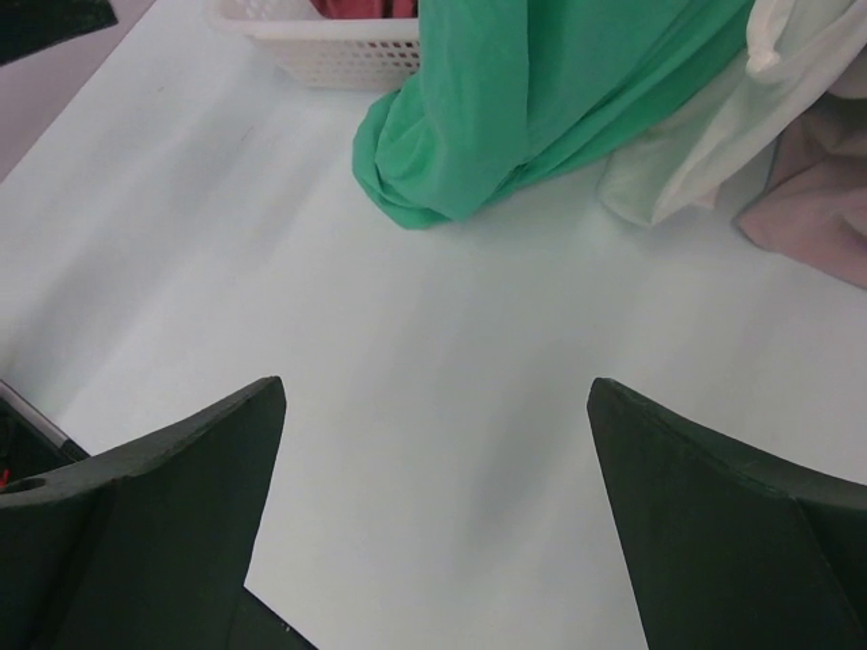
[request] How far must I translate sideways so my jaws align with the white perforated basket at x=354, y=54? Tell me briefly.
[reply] It's 6.9 cm left.
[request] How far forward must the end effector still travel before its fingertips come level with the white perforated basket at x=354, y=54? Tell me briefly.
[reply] The white perforated basket at x=354, y=54: 36.6 cm.
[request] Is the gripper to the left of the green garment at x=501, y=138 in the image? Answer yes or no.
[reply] yes
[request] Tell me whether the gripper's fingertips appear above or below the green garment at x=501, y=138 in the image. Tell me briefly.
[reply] In the image, the gripper's fingertips are below the green garment at x=501, y=138.
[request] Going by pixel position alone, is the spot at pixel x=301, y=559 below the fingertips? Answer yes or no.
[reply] Yes.
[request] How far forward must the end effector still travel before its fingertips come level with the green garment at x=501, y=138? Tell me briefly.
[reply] Roughly 17.3 cm ahead of the tips.
